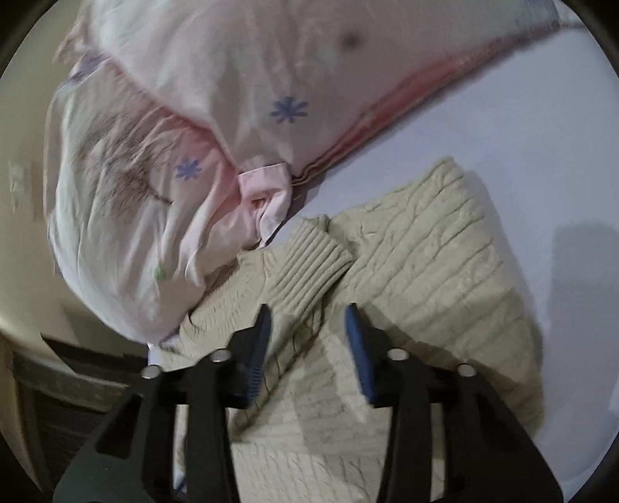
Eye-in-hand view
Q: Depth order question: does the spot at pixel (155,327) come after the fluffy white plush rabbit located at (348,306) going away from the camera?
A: This image doesn't seem to have a fluffy white plush rabbit in it.
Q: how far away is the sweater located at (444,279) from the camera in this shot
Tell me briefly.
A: I'd say 3.4 in.
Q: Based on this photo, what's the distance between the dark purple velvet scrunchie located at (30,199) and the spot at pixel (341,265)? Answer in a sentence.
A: I'd need a view that shows the dark purple velvet scrunchie, and this one doesn't.
